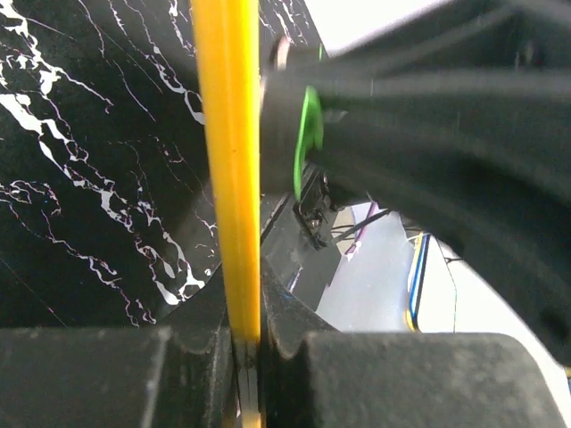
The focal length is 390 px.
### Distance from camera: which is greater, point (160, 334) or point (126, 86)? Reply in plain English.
Point (126, 86) is further away.

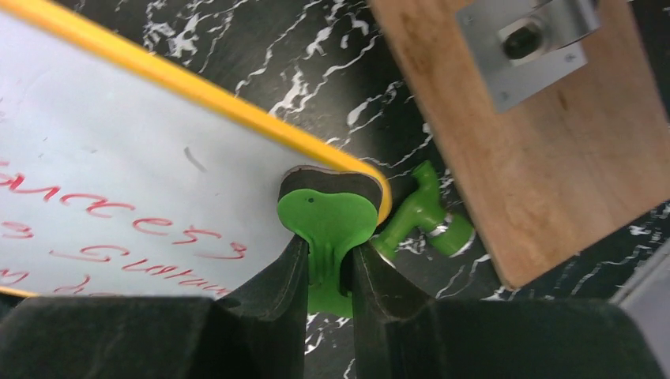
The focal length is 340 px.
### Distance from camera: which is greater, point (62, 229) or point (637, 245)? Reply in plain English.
Point (637, 245) is further away.

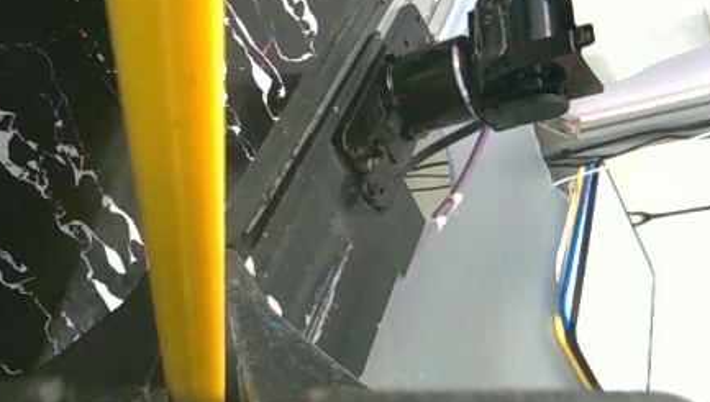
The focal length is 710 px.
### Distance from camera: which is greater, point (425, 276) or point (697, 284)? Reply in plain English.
Point (697, 284) is further away.

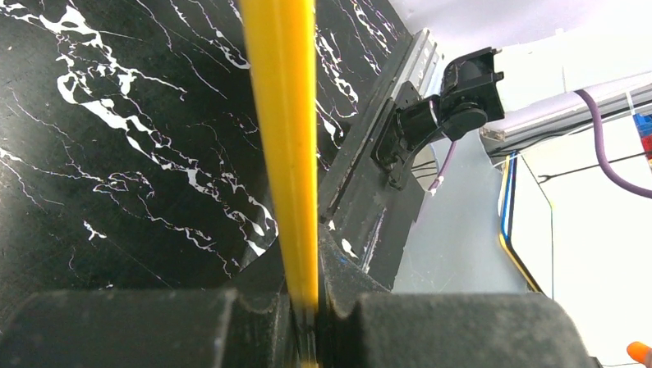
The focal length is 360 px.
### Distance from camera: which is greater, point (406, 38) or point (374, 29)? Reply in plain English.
Point (406, 38) is further away.

